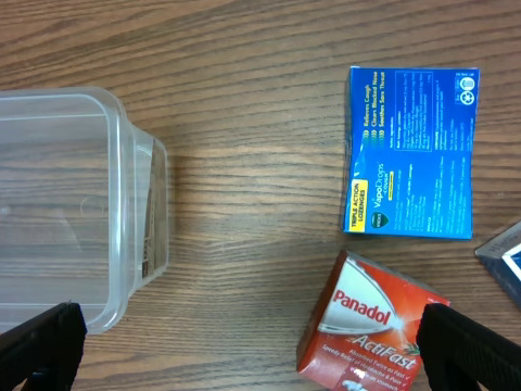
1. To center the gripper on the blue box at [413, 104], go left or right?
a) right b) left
a
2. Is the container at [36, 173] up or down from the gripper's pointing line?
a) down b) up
a
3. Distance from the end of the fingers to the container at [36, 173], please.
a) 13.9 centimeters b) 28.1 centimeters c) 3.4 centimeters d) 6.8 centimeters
b
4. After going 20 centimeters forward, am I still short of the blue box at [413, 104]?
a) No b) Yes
a
